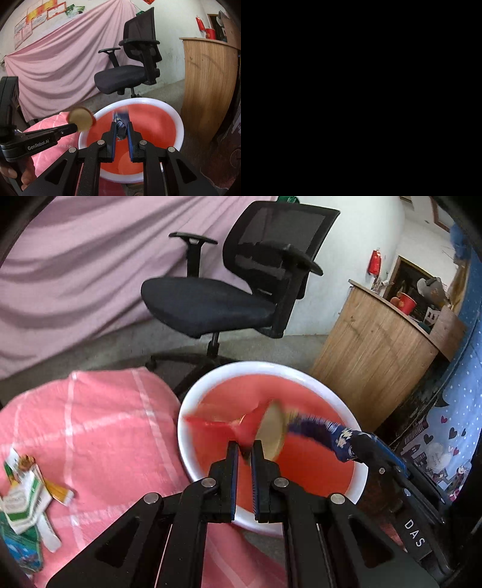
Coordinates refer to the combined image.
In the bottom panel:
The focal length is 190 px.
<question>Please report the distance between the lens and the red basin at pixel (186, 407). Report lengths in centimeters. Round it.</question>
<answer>22 cm</answer>
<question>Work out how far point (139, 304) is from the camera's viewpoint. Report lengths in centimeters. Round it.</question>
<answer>70 cm</answer>
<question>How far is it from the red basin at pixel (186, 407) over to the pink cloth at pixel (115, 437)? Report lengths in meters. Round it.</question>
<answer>0.10 m</answer>
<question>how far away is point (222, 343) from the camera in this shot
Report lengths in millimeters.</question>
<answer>1286 mm</answer>
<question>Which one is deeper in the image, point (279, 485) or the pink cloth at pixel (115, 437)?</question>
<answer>the pink cloth at pixel (115, 437)</answer>
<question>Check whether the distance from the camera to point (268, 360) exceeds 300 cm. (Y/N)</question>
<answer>N</answer>
